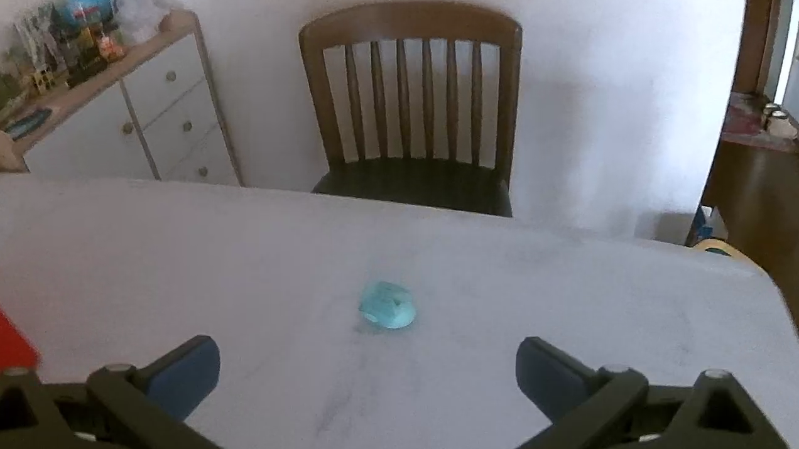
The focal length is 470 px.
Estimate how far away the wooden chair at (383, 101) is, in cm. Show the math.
Real size ~ 42.8 cm
Edge pixels: (311, 97), (516, 110)
Size in the image = sqrt((516 - 311)**2 + (110 - 97)**2) = 205 px
Depth = focal length * real size / size in the image = 470 * 42.8 / 205 = 98.1 cm
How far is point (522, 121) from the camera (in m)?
1.006
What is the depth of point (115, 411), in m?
0.068
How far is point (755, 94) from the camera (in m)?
1.956
